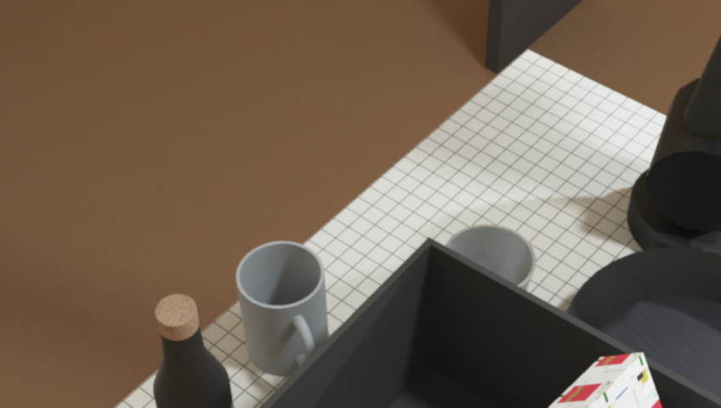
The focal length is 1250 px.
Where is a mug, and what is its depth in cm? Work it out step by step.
Location: (283, 325)
Opposite edges: (240, 312), (326, 305)
Apparent size = √((326 - 240)² + (312 - 305)²) = 86 px
Physical size ≈ 7.6 cm
Distance from the camera = focal length · physical size / apparent size = 1250 · 7.6 / 86 = 110.5 cm
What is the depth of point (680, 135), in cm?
115.3
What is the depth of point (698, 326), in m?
1.17
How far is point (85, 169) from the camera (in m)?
2.55
